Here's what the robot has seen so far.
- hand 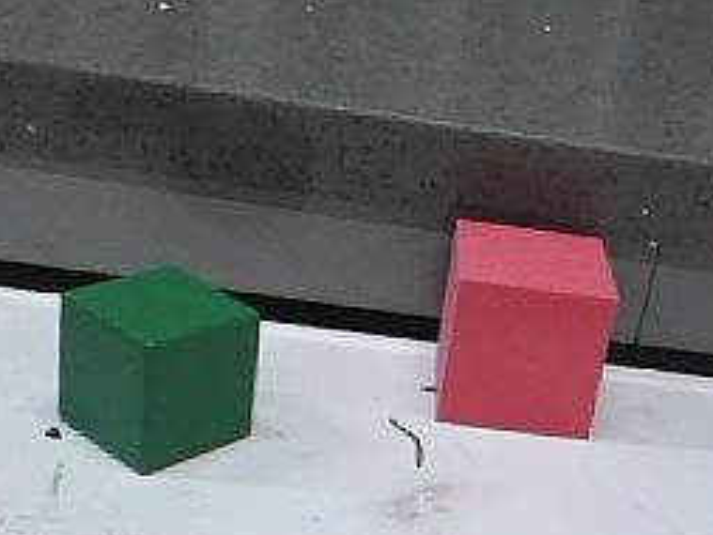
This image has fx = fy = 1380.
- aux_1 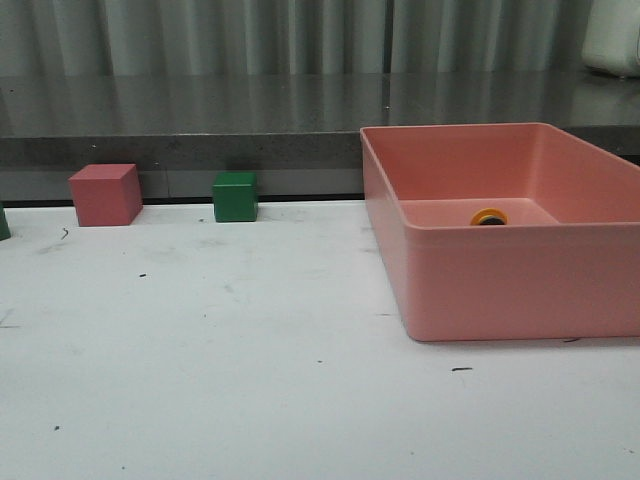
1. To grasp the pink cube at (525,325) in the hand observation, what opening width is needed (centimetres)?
6.3 cm
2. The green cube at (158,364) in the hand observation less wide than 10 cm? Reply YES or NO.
YES
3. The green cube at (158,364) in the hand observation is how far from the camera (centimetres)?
44.3 cm
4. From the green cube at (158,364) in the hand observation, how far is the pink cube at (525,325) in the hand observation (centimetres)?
13.4 cm
